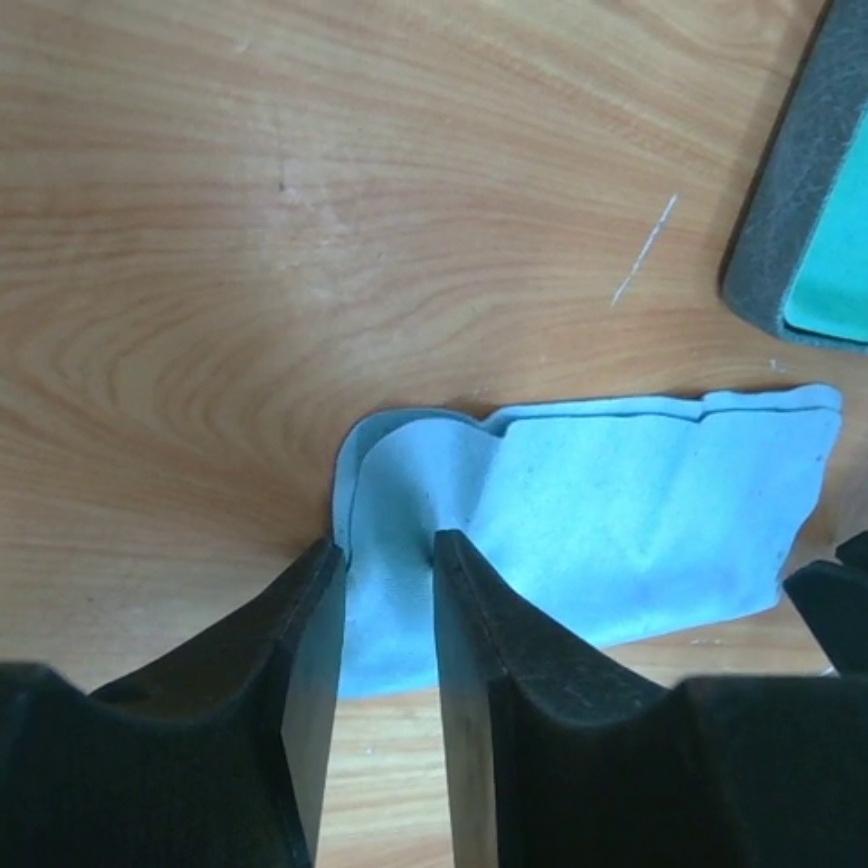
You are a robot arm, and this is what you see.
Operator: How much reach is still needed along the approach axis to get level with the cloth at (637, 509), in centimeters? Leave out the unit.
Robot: 2.3
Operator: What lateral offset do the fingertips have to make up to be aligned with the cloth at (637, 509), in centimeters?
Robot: right 5.9
